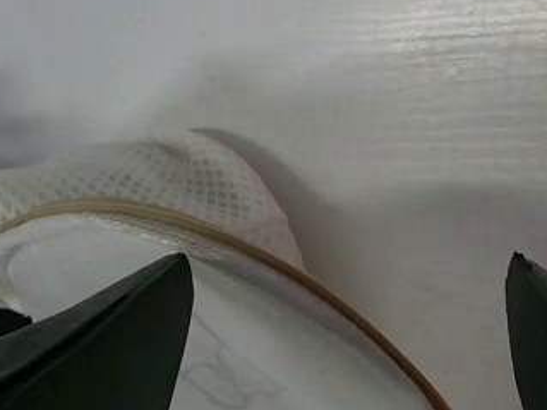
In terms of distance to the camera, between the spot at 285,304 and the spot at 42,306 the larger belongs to the spot at 42,306.
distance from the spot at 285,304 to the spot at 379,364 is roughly three centimetres
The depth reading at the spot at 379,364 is seventeen centimetres.
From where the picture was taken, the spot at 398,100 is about twenty-two centimetres away.
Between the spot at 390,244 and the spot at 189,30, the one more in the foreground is the spot at 390,244.
